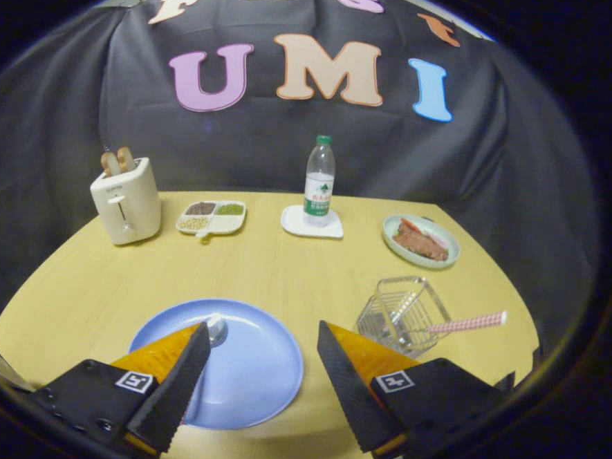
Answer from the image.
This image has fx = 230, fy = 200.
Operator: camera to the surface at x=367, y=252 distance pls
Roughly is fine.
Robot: 46 cm
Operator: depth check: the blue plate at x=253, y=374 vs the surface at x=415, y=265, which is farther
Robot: the surface at x=415, y=265
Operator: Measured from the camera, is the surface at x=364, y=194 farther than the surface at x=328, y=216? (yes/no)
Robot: yes
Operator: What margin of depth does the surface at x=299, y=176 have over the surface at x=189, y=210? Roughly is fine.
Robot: 22 cm
